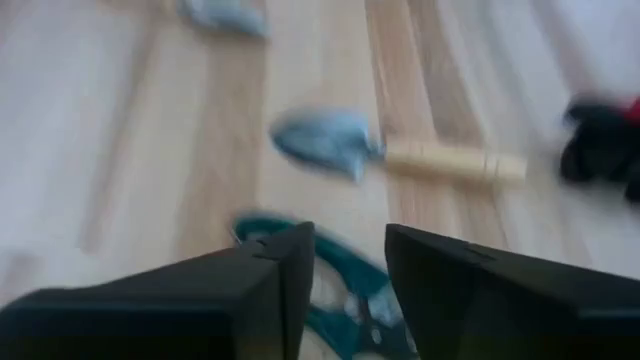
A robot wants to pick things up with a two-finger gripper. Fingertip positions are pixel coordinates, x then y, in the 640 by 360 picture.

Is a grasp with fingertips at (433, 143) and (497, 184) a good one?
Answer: No

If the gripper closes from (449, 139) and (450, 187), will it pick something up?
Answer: Yes

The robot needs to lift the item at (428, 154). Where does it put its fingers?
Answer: [[448, 141], [450, 185]]

